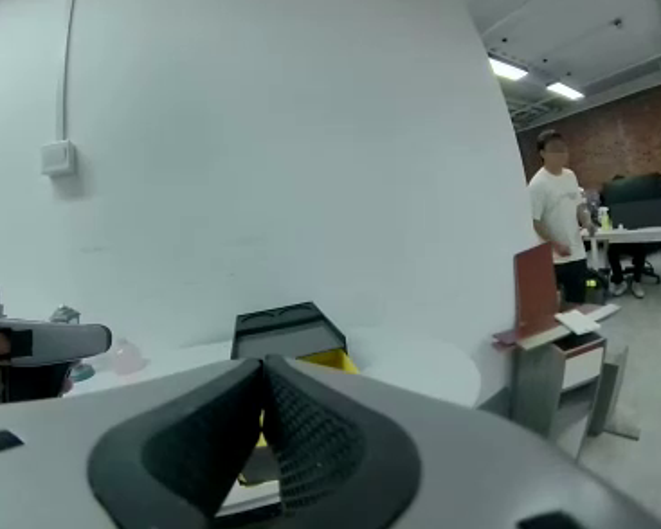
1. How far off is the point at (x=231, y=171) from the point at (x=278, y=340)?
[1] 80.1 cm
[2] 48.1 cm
2
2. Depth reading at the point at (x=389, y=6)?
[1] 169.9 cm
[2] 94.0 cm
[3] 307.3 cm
2
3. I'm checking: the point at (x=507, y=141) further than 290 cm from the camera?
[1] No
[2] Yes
1
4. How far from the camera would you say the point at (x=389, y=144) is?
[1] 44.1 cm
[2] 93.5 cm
2
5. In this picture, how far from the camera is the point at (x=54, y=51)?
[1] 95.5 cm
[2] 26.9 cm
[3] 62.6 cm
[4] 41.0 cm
4
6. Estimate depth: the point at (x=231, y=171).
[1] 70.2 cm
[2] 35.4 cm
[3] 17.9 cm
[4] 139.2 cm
1
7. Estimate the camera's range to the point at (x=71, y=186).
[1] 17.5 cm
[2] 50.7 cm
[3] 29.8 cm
2
